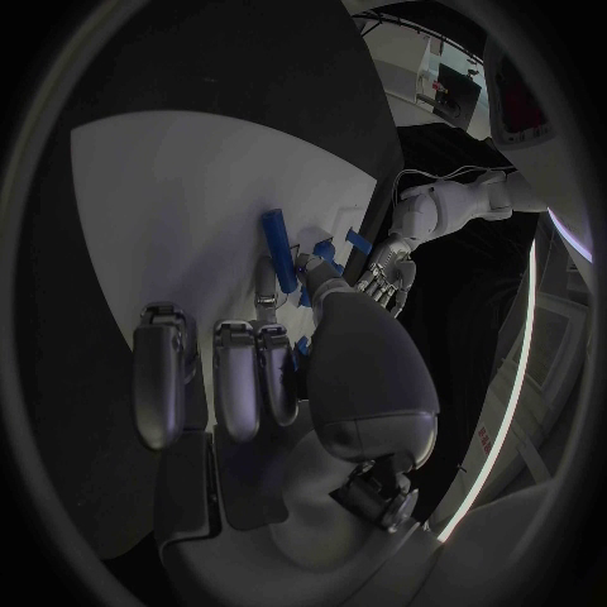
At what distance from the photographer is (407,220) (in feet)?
1.108

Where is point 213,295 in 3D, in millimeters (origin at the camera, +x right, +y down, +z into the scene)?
(-57, -4, 105)

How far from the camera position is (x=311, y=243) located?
155 mm

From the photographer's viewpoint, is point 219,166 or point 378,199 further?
point 378,199

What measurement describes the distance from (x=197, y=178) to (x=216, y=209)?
18 mm

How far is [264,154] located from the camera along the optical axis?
0.278ft

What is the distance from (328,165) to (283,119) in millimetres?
73

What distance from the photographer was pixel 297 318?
282mm

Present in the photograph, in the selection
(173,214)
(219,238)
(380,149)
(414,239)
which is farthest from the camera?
(414,239)

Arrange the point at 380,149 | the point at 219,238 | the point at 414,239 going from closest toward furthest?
the point at 219,238 → the point at 380,149 → the point at 414,239

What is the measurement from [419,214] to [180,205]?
441 millimetres

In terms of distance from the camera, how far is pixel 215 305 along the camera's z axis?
11.1 cm

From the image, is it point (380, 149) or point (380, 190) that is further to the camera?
point (380, 190)

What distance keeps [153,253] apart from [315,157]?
5.03 inches

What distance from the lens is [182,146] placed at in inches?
1.91

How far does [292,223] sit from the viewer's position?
14.1 centimetres

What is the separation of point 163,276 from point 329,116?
0.491 ft

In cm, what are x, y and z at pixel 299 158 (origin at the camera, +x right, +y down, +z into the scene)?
(0.0, -8.5, 10.8)

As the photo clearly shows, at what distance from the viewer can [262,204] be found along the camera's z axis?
10.4cm

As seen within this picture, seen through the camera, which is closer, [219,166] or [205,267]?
[219,166]

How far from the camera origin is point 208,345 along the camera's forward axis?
12.2 centimetres

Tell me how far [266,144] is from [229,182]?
2.9cm

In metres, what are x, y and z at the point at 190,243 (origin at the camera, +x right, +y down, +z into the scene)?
(-0.056, -0.025, 0.075)
